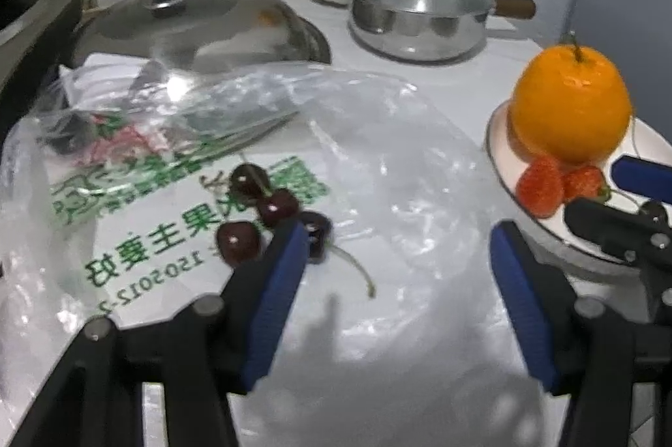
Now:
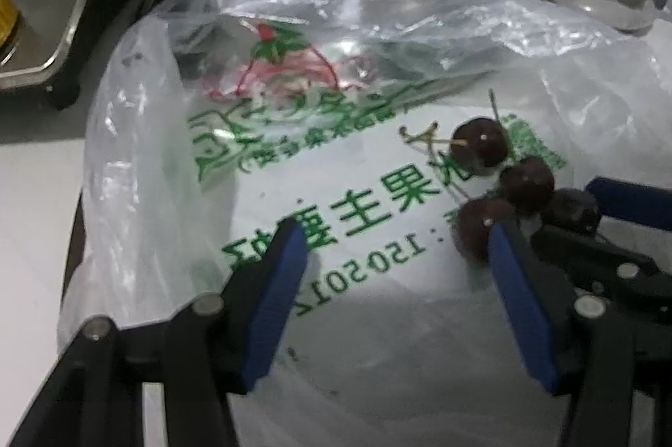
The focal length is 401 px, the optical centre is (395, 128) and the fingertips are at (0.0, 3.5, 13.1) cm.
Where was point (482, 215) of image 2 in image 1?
[228, 235]
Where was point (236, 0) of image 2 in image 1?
[81, 98]
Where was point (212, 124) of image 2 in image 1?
[77, 184]
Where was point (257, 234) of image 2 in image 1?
[104, 256]
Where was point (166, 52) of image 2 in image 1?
[34, 143]
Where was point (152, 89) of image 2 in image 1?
[27, 167]
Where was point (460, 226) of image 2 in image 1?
[218, 244]
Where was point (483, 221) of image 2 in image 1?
[230, 239]
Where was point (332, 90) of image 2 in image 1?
[151, 154]
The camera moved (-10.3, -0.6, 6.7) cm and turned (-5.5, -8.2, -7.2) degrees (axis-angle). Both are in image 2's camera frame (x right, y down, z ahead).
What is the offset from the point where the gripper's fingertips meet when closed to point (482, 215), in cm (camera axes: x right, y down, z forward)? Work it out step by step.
In image 1: (228, 235)
Lens distortion: too large to triangulate
Depth by eye ≈ 15.3 cm
Right of the camera = (x - centre x) · depth / focal length = (482 - 395) · 15.3 / 401 = 3.3 cm
Down from the camera = (y - centre y) · depth / focal length = (215 - 128) · 15.3 / 401 = 3.3 cm
Offset = (right, down, depth) - fingertips = (3.3, 3.3, 15.3) - (0.0, 3.5, 13.1) = (3.3, -0.2, 2.2) cm
Would closing now pinch that exact spot? no
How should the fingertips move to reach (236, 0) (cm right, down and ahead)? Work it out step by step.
In image 1: (81, 98)
Lens distortion: too large to triangulate
Depth by eye ≈ 16.7 cm
Right of the camera ≈ -7.3 cm
Down from the camera ≈ -5.9 cm
Offset = (right, down, depth) - fingertips = (-7.3, -5.9, 16.7) - (0.0, 3.5, 13.1) = (-7.3, -9.4, 3.6) cm
Would closing now pinch that exact spot? no
